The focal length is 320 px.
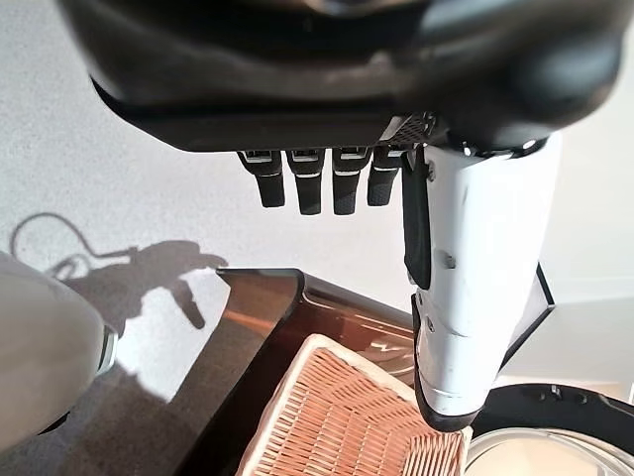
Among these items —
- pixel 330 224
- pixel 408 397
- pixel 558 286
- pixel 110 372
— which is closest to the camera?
pixel 408 397

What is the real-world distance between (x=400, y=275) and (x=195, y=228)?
1.800ft

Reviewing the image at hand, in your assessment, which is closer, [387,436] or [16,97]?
[387,436]

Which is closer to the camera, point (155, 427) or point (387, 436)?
point (387, 436)

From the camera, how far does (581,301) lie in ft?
4.245

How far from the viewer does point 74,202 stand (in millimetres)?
504

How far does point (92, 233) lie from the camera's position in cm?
50.7

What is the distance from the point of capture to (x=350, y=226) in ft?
2.707

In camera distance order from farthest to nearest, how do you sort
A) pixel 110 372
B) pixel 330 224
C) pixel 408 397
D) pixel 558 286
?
pixel 558 286
pixel 330 224
pixel 110 372
pixel 408 397

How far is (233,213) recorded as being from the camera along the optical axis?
65.1cm

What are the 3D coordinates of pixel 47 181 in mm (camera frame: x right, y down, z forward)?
(-425, -76, 490)

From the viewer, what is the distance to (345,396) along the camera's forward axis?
29.7 cm

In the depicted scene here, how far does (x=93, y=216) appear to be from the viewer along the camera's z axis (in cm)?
51.4

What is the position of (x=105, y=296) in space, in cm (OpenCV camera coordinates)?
(-33.9, 9.9, 49.6)

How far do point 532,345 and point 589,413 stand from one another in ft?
2.829

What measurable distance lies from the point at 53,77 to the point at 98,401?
0.519 m

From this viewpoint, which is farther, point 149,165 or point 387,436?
point 149,165

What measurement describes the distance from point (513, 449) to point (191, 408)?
0.463 metres

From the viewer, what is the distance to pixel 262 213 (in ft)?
2.257

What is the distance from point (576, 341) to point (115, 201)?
1314 mm

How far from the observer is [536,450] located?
348 millimetres

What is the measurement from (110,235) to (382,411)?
48.5cm

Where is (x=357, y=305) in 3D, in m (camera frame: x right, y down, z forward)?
(0.035, 0.079, 0.343)
